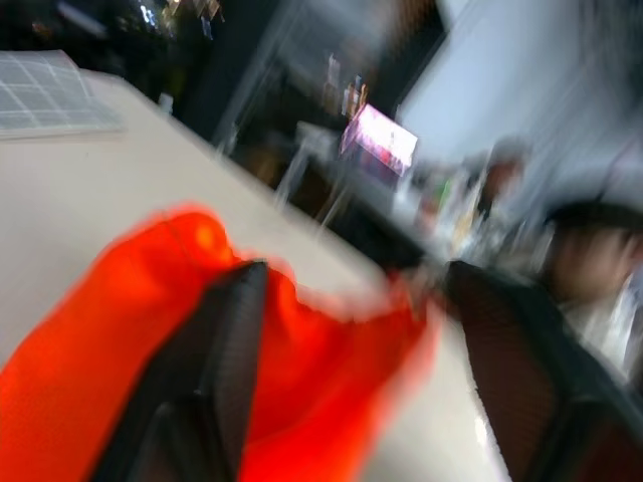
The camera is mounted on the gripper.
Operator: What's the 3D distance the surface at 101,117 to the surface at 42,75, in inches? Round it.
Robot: approximately 3 in
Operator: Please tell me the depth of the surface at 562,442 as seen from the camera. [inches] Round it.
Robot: approximately 3 in
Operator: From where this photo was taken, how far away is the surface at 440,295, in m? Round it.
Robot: approximately 0.10 m
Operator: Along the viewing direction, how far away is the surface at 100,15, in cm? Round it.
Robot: approximately 104 cm
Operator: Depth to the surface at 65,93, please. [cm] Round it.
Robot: approximately 47 cm
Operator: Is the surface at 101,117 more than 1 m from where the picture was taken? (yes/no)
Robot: no
